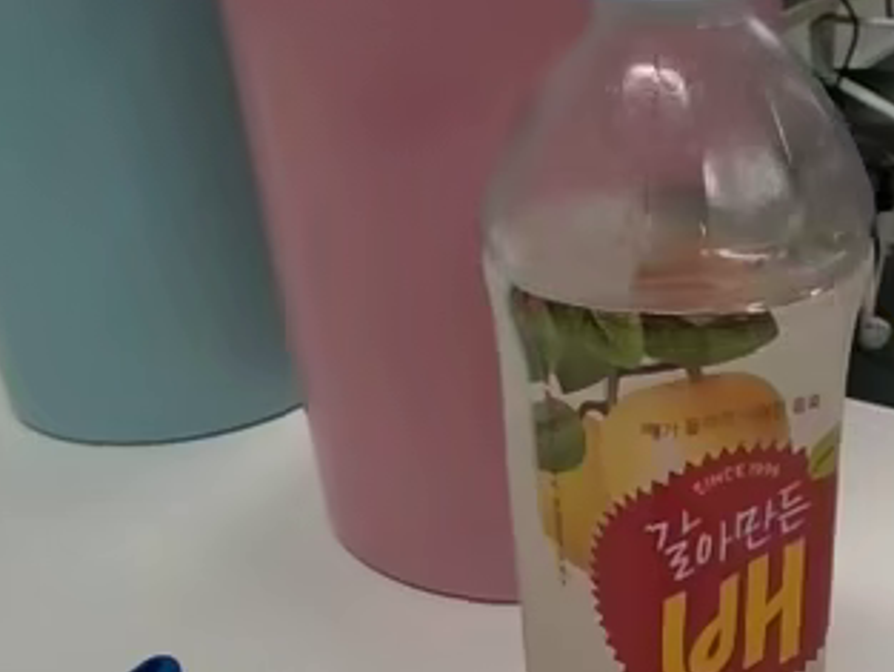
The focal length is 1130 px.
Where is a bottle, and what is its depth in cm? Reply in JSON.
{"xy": [675, 378], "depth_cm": 17.4}
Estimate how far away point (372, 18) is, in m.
0.250
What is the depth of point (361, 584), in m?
0.337
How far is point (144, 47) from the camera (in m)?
0.355
